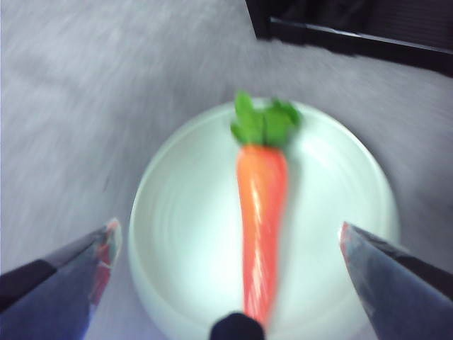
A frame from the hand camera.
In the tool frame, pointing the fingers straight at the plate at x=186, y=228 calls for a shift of 3.9 centimetres left and 7.5 centimetres down.
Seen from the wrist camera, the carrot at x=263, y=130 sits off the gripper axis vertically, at 1.2 centimetres up.
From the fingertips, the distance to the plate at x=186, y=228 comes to 14.9 centimetres.
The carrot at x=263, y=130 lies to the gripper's right.
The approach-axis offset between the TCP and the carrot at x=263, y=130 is 12.0 centimetres.
